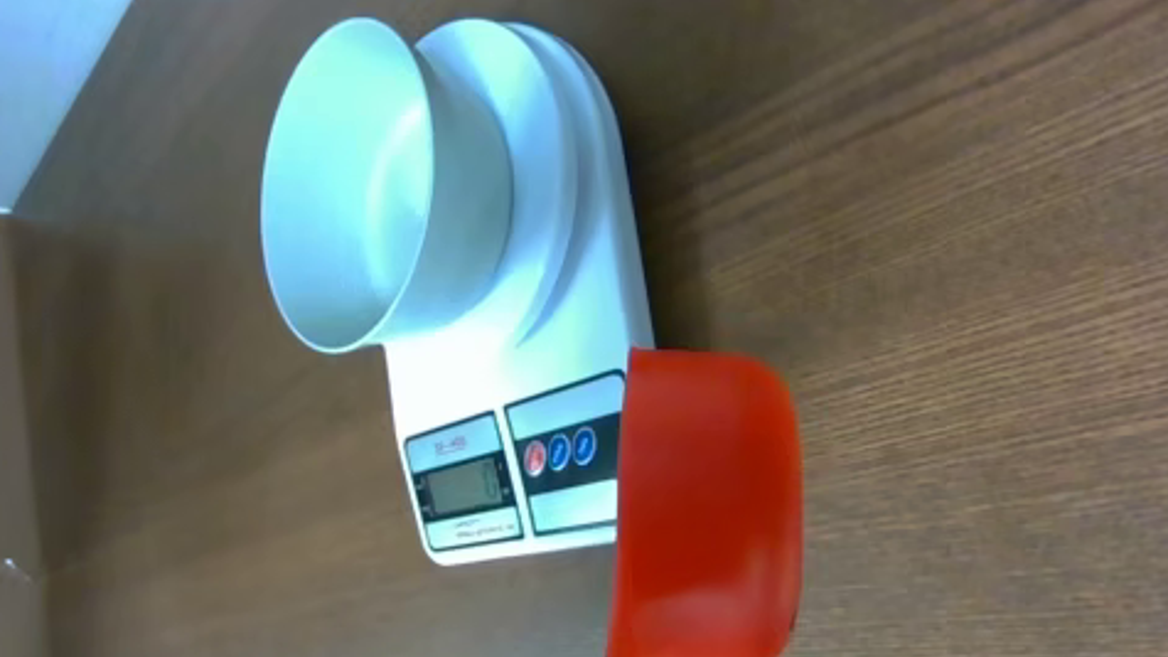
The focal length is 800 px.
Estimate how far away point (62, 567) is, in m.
0.825
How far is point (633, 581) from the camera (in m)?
0.096
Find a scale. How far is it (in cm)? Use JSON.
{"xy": [510, 338], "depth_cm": 31.4}
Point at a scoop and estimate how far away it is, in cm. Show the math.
Position in the image: (706, 599)
Endpoints: (619, 532), (800, 543)
Size in the image = √((800 − 619)² + (543 − 532)²) = 181 px
Physical size ≈ 2.3 cm
Distance = focal length × physical size ÷ size in the image = 800 × 2.3 ÷ 181 = 10.2 cm
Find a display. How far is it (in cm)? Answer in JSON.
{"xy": [465, 485], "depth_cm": 35.7}
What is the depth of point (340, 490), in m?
0.462
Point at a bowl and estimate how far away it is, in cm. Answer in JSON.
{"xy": [389, 166], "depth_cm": 34.6}
